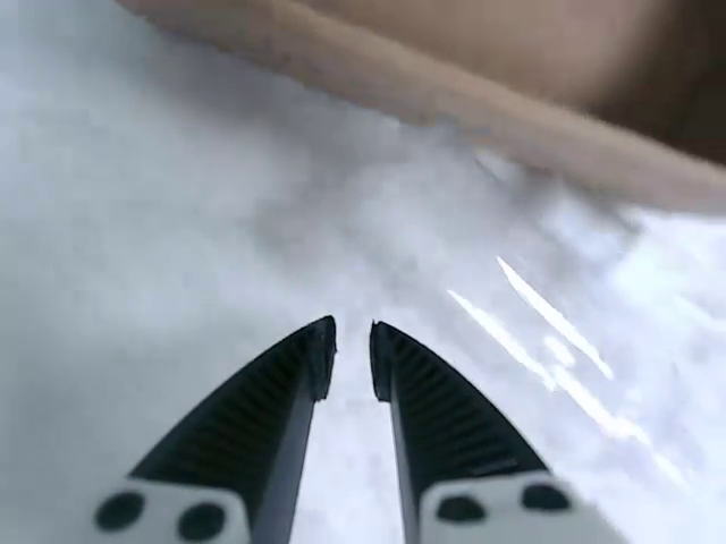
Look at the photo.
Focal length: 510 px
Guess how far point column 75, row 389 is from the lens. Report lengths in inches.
6.3

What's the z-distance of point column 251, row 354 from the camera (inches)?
6.3

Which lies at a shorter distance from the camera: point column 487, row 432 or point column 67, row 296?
point column 487, row 432

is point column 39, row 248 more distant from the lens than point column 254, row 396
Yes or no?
yes

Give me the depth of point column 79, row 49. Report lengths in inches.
6.0

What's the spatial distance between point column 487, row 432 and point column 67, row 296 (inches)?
5.3

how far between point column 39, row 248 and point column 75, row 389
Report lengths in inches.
1.8

